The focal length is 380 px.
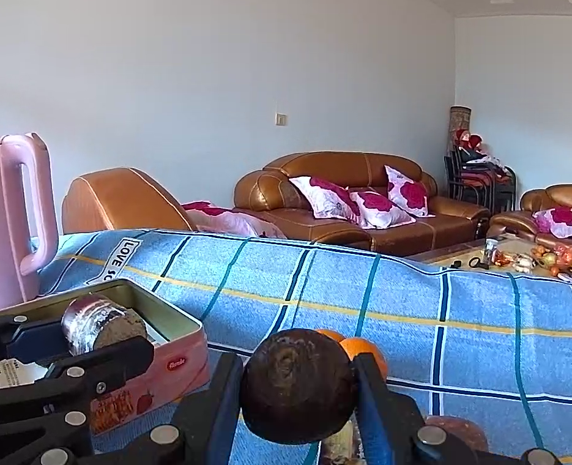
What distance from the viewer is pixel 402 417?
0.079 m

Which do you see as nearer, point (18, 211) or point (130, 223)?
point (18, 211)

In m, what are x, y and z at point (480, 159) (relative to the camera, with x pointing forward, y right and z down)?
(3.472, 1.998, -0.786)

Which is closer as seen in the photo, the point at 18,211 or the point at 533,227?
the point at 18,211

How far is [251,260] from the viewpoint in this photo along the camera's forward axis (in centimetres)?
42.2

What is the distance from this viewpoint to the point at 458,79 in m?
4.013

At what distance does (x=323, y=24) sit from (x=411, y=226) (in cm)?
184.7

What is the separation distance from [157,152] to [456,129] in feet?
11.106

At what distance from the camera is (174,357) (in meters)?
0.246

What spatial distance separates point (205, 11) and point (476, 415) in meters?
2.749

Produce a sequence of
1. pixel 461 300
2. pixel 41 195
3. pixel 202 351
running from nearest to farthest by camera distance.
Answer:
1. pixel 202 351
2. pixel 461 300
3. pixel 41 195

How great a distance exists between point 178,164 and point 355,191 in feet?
4.142

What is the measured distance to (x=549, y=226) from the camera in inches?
102.92

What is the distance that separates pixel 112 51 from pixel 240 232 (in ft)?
5.040

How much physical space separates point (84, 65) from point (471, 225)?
10.387 feet

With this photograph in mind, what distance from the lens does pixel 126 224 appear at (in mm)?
1105

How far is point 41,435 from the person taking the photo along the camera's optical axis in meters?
0.081

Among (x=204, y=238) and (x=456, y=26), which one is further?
(x=456, y=26)

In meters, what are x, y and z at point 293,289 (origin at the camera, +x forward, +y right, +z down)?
(0.386, 0.008, 0.059)

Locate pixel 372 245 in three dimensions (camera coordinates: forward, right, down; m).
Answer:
(2.216, 0.521, 0.076)

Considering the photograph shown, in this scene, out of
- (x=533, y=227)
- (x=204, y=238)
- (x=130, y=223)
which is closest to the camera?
(x=204, y=238)

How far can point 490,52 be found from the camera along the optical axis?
142.42 inches

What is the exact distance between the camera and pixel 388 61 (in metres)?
3.358
